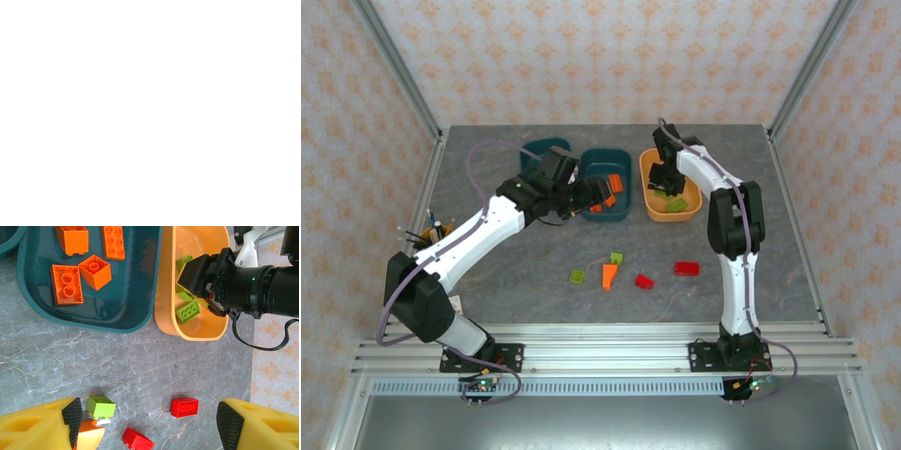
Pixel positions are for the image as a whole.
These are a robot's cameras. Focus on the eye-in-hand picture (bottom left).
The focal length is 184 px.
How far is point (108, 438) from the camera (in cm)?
30.0
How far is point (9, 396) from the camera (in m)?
0.220
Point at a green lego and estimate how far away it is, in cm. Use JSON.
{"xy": [101, 407], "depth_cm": 25.9}
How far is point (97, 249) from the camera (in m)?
0.276
